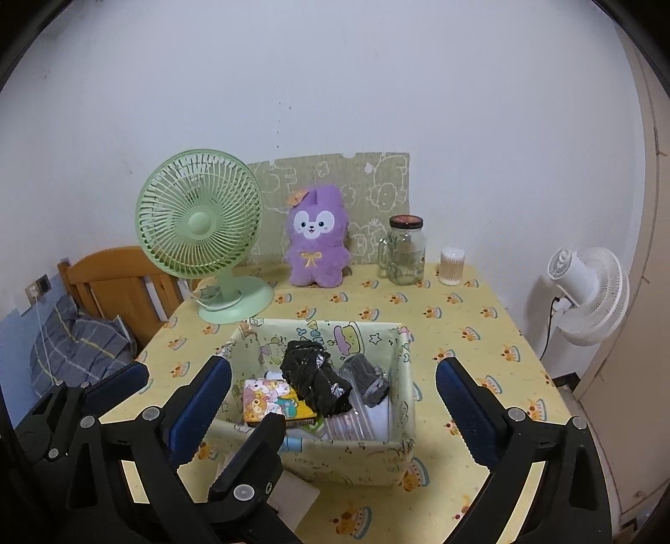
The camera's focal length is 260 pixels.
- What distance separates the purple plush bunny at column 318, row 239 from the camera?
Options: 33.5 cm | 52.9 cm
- 52.9 cm
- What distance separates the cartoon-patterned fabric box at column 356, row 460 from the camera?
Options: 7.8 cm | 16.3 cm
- 16.3 cm
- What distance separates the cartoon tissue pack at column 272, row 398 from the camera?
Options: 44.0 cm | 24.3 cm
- 24.3 cm
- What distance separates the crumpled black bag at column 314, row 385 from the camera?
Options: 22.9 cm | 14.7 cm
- 22.9 cm
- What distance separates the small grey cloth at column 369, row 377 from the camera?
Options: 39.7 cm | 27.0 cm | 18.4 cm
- 27.0 cm
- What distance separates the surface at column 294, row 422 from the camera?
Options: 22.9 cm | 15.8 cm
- 22.9 cm
